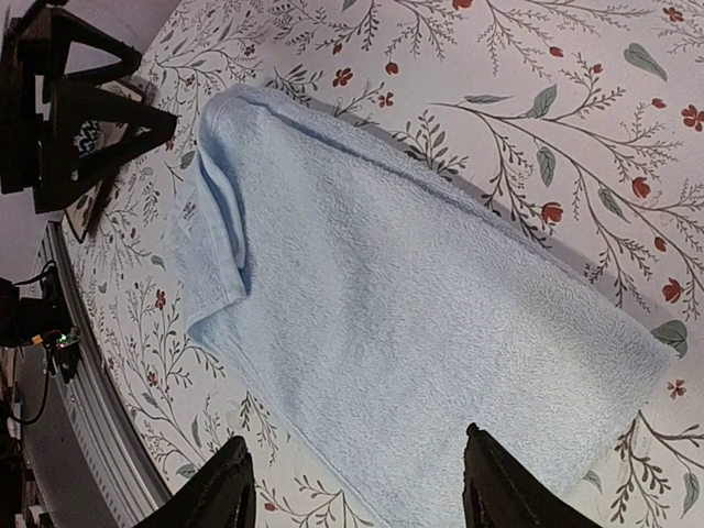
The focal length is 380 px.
The end effector points straight at the flowered cover at <558, 109> after shifting 0.115m right and 0.089m up.
To center on the light blue terry towel at <389, 316>, the arm must translate right.
The remaining forward travel before the fingers are even with the light blue terry towel at <389, 316> is 0.103m.
Measured along the approach axis, the fingertips are short of the flowered cover at <558, 109> by 0.136m.
